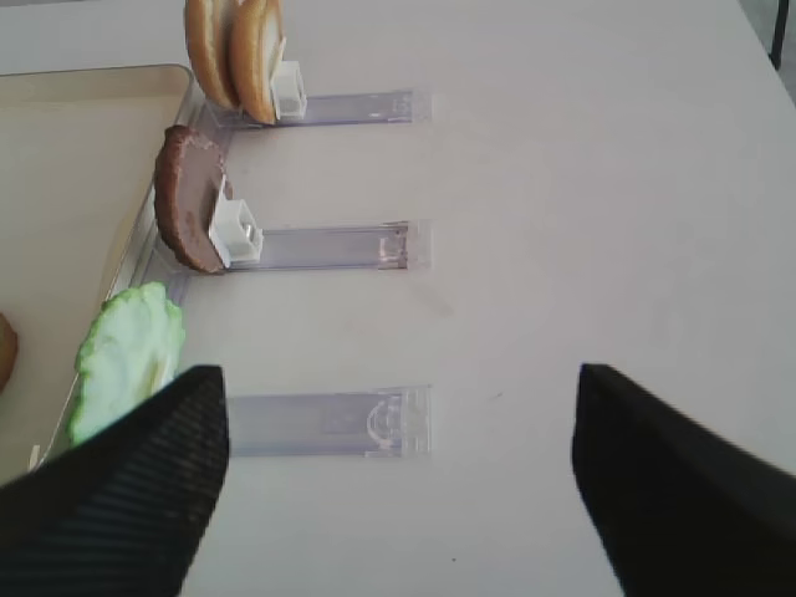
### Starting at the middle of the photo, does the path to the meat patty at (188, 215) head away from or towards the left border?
Towards

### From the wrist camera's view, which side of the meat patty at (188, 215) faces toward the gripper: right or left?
Right

